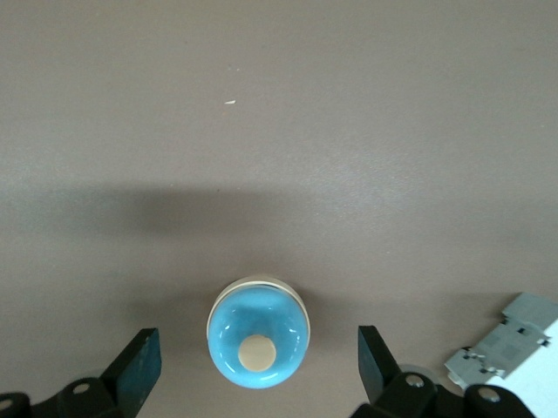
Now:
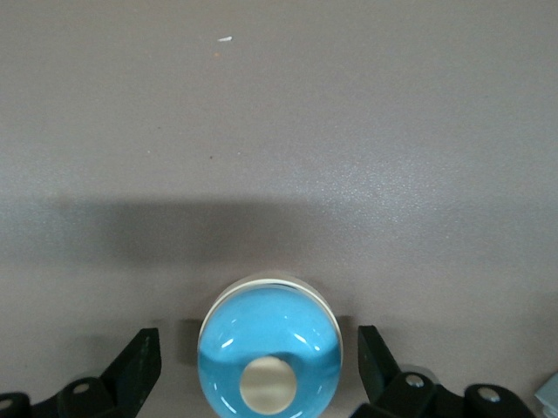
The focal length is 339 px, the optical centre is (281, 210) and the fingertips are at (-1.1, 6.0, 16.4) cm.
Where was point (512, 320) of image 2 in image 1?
[432, 311]
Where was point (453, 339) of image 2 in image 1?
[389, 325]
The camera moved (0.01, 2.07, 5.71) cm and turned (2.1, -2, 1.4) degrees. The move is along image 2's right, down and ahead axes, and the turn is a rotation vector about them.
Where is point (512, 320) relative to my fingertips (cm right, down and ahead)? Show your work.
Match in image 1: (432, 311)
Lens distortion: small
Without the rotation = (432, 311) rotated by (-2.1, 2, -1.4) degrees = (451, 323)
Disparity in x = 451 − 512 = -61 px
Pixels from centre = 451 − 281 = 170 px
Depth = (focal length × move right − pixels from centre × move ahead) ÷ disparity = (339 × 0.01 − 170 × 5.71) ÷ (-61) = (3.39 − 970.7) ÷ (-61) = -967.31 ÷ (-61) = 15.9 cm
Right of the camera ≈ 11.0 cm
Down from the camera ≈ 5.2 cm
From the fingertips = (right, down, depth) − fingertips = (11.0, 5.2, 15.9) − (-1.1, 6.0, 16.4) = (12.1, -0.8, -0.5) cm
Is that point where the fingertips would close? no
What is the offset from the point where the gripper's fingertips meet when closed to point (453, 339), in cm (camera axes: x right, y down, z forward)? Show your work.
Match in image 1: (389, 325)
Lens distortion: small
Without the rotation = (389, 325) rotated by (-2.1, 2, -1.4) degrees = (407, 338)
Disparity in x = 407 − 453 = -46 px
Pixels from centre = 407 − 281 = 126 px
Depth = (focal length × move right − pixels from centre × move ahead) ÷ disparity = (339 × 0.01 − 126 × 5.71) ÷ (-46) = (3.39 − 719.46) ÷ (-46) = -716.07 ÷ (-46) = 15.6 cm
Right of the camera ≈ 8.1 cm
Down from the camera ≈ 6.0 cm
From the fingertips = (right, down, depth) − fingertips = (8.1, 6.0, 15.6) − (-1.1, 6.0, 16.4) = (9.2, 0.0, -0.8) cm
Is that point where the fingertips would close? no
